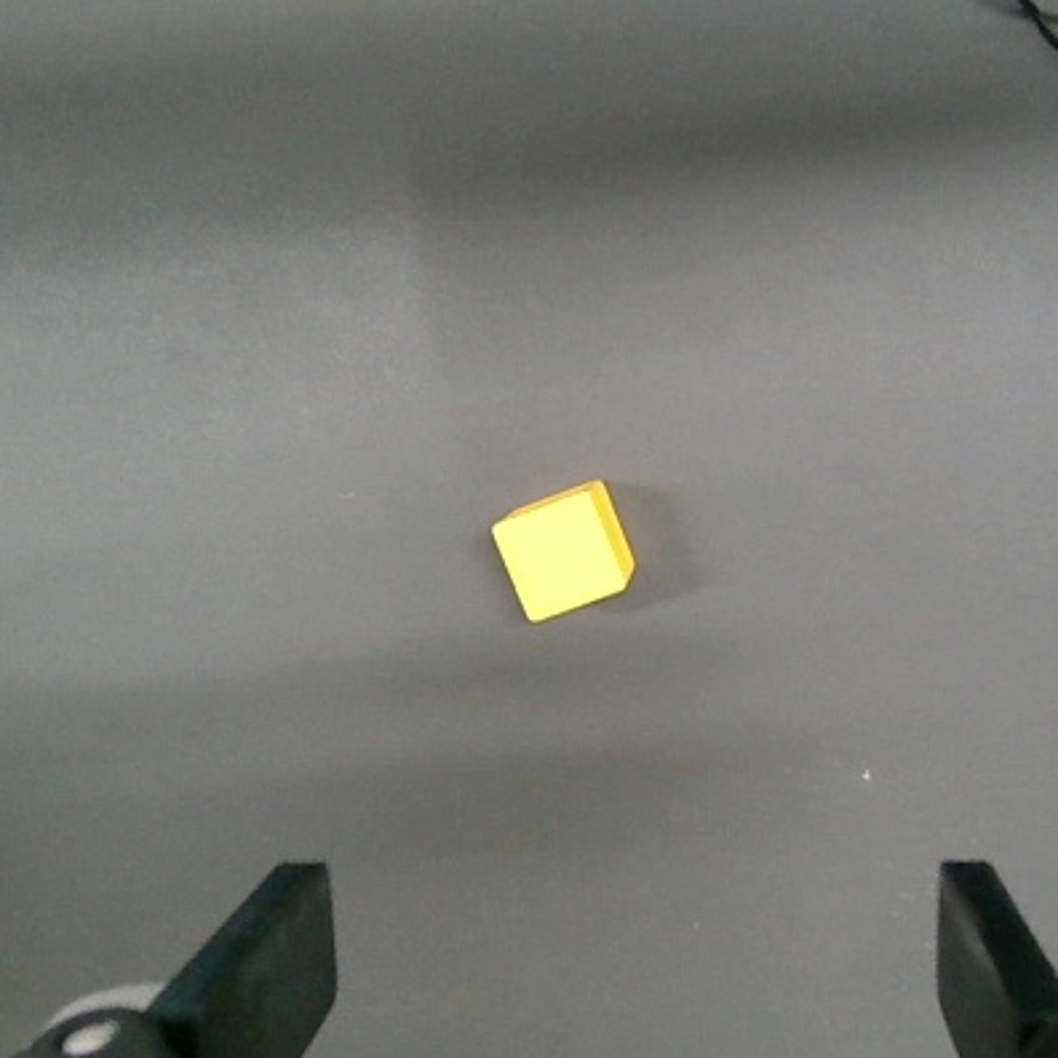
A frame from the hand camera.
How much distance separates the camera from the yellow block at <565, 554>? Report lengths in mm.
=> about 489 mm
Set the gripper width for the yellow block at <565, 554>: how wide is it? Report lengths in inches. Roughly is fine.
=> about 2 in
